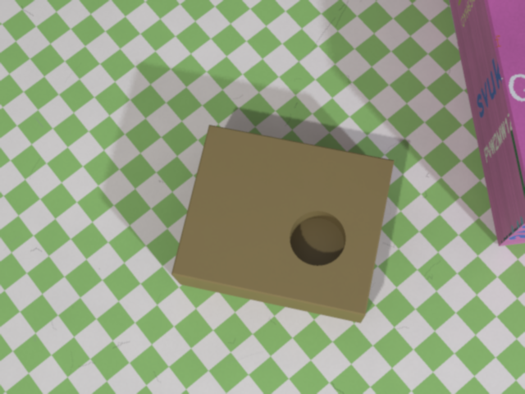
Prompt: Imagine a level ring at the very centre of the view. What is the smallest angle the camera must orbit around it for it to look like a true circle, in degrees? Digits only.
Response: 16

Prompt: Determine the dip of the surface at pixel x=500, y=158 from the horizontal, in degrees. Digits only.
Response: 90

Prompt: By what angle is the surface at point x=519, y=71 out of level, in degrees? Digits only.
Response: 0

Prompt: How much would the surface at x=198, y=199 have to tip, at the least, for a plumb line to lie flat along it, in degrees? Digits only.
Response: 90

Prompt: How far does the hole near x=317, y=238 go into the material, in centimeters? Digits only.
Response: 1.0

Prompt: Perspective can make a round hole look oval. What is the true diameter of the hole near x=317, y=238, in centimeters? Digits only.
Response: 1.8

